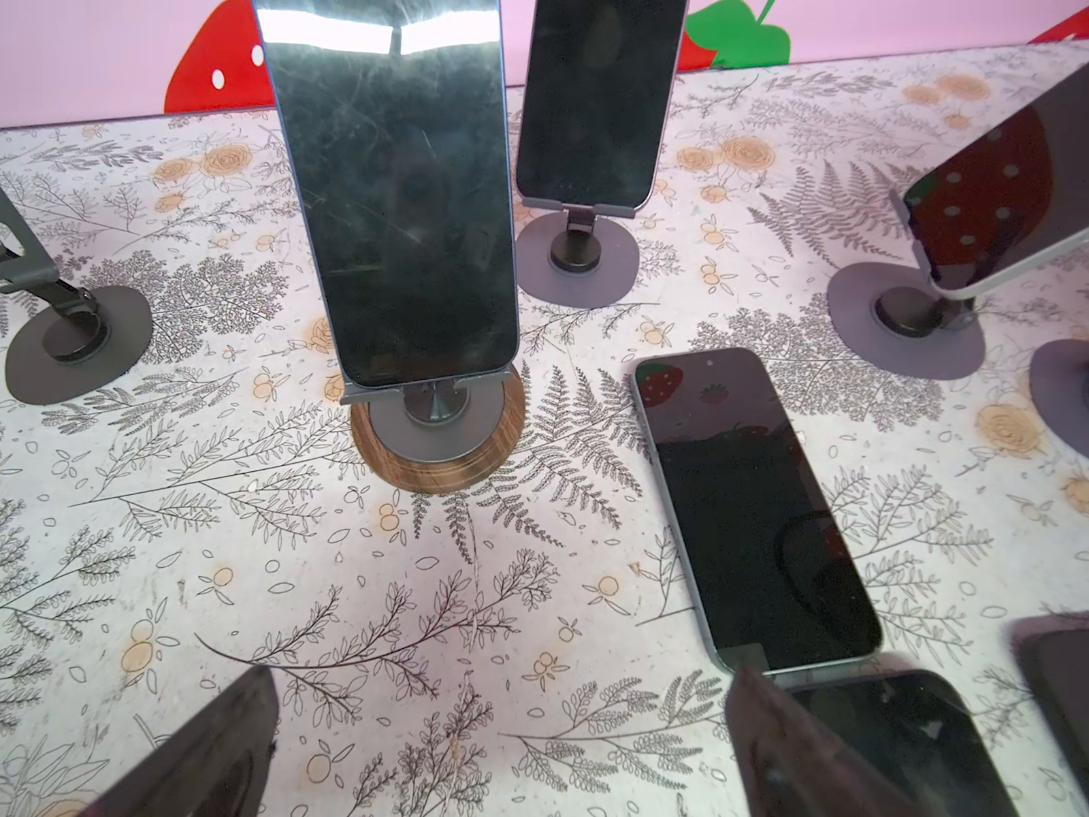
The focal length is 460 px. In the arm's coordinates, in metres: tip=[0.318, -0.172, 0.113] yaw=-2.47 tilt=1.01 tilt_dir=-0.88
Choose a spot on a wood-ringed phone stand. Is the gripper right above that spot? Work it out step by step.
Wood-ringed phone stand: pixel (437, 442)
Spot straight below the gripper: (506, 710)
Offset right in the picture ≈ -0.033 m
Offset up in the picture ≈ 0.109 m
Picture right, in the arm's axes = (cos(yaw), sin(yaw)) = (cos(-2.47), sin(-2.47)) = (-0.783, -0.622)
Picture up, in the arm's axes = (-sin(yaw), cos(yaw)) = (0.622, -0.783)
Move = offset right × picture right + offset up × picture up = -0.033 × (-0.783, -0.622) + 0.109 × (0.622, -0.783) = (0.094, -0.065) m
New position = tip + move = (0.318, -0.172) + (0.094, -0.065) = (0.412, -0.237) m
Distance to move = √(0.094² + (-0.065)²) = 0.114 m
Lined up (within 0.02 m)? 0.114 ≥ 0.02, so no
